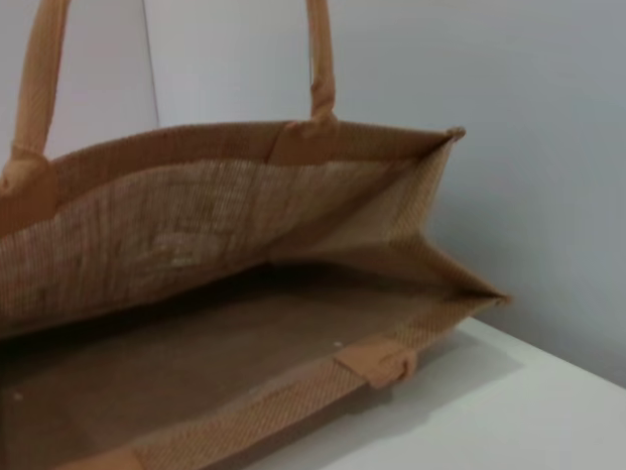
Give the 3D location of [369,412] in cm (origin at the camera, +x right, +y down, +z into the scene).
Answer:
(3.3, 10.3, 35.6)

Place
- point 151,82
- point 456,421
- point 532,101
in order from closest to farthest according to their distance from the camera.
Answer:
point 456,421
point 532,101
point 151,82

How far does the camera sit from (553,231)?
0.44 m

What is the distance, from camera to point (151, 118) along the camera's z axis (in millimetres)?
973

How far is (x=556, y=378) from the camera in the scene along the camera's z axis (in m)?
0.39

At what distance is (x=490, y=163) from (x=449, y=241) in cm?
8.6

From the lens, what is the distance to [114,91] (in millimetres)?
928

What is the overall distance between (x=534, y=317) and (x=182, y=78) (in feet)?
2.08

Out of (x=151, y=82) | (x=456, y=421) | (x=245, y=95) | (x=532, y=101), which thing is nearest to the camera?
(x=456, y=421)

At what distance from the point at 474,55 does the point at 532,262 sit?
0.530ft

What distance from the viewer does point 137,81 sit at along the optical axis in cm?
94.4

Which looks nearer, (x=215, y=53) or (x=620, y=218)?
(x=620, y=218)

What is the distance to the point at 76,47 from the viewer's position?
88.1 centimetres

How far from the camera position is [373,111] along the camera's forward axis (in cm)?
57.5

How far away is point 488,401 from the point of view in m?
0.37

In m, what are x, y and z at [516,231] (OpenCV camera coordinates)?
(0.155, -0.003, 0.465)

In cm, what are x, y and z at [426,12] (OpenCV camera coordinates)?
(9.1, -17.8, 49.1)

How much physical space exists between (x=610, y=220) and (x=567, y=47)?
0.12 meters

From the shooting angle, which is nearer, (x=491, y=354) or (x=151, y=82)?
(x=491, y=354)

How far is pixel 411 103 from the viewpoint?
529 mm

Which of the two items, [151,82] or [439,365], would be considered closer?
[439,365]

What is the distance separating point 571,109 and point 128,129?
72.1 cm

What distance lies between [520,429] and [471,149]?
227 millimetres
